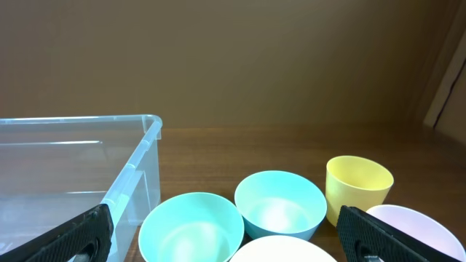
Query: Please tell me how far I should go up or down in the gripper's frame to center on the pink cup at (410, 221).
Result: down: 11.4 cm
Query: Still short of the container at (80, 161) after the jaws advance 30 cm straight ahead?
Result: no
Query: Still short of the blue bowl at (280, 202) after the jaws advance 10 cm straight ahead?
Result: yes
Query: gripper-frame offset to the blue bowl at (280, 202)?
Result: right: 7.6 cm, down: 18.3 cm and forward: 21.5 cm
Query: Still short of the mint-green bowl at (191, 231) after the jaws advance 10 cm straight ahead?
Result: yes
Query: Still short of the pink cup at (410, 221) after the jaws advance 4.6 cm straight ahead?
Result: yes
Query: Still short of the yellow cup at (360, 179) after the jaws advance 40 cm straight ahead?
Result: no
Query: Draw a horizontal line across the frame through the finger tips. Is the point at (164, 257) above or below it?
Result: below
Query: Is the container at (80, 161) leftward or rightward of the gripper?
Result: left
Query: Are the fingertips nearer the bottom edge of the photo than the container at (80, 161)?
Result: yes
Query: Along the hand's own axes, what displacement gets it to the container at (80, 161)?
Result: left: 23.6 cm, down: 12.4 cm and forward: 23.8 cm
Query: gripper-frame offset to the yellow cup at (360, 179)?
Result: right: 18.4 cm, down: 13.4 cm and forward: 20.7 cm
